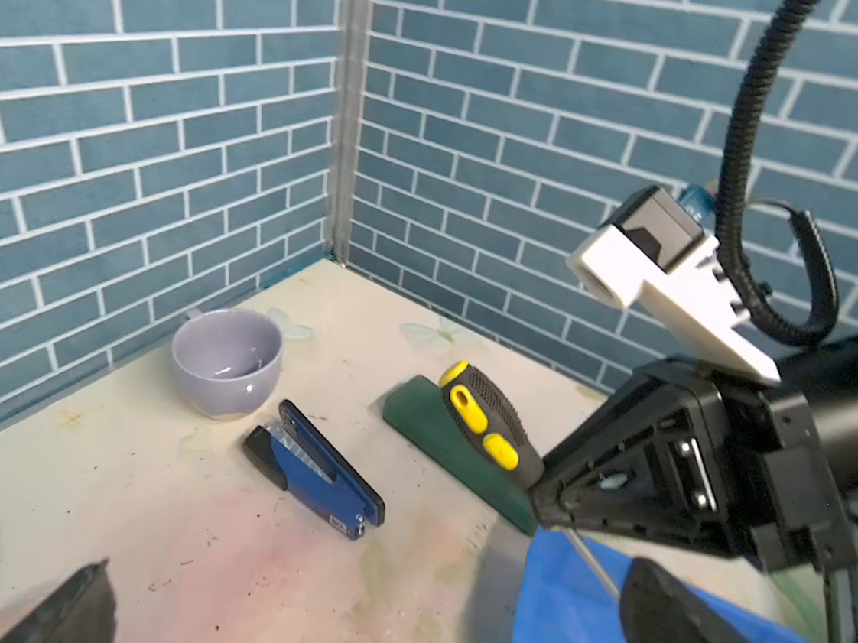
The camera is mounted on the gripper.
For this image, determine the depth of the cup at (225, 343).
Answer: 59.5 cm
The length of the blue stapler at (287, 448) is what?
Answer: 13.5 cm
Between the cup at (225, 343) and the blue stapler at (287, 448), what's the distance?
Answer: 15.3 cm
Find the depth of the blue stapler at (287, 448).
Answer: 50.0 cm
